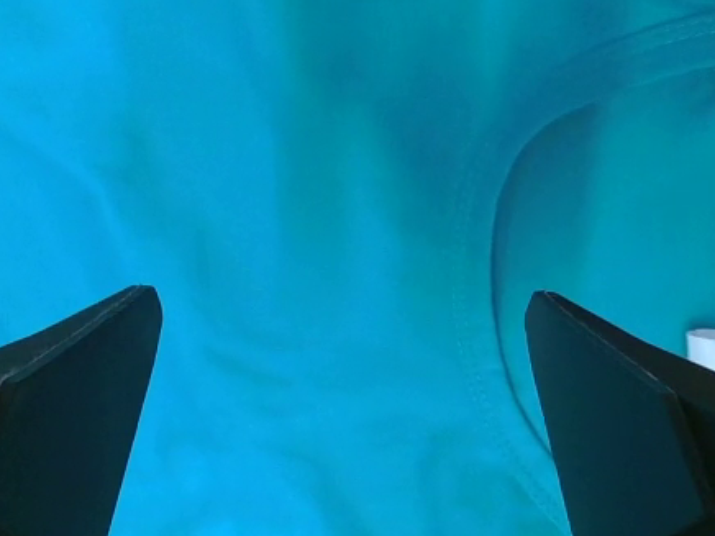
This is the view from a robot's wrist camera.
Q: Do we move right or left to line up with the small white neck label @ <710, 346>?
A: Should be right.
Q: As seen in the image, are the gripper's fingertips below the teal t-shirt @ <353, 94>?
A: Yes.
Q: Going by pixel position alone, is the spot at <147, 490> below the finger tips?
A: Yes.
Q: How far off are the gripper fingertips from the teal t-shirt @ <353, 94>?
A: 7.8 cm.
